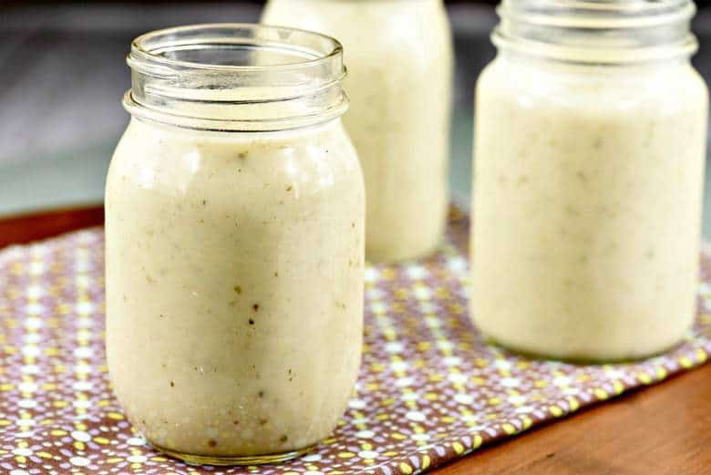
When the glass jar near (233,242) is compared to the jar base near (579,356), the one with the greater longest dimension is the glass jar.
At its longest, the jar rim near (236,77) measures roughly 6.5 cm.
For the glass jar near (233,242), the width is 8.0 cm.
When the jar base near (579,356) and the glass jar shoulder near (232,162) are compared by distance to the camera, the closer is the glass jar shoulder.
Judging from the image, the glass jar shoulder near (232,162) is about 7.5 cm long.
